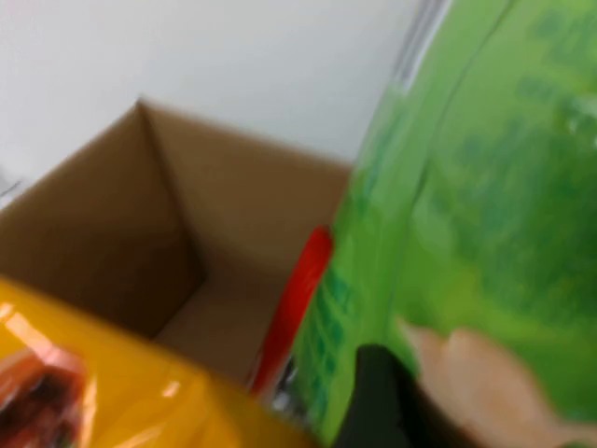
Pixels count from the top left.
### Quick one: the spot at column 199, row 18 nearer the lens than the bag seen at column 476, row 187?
no

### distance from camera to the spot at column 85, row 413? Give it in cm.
Around 15.1 centimetres.

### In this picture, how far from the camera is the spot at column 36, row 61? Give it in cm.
34.4 centimetres or so.

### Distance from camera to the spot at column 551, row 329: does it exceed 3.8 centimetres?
yes

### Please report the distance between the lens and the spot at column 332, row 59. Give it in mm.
Looks like 233 millimetres.

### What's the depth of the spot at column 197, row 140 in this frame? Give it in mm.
294 millimetres from the camera.

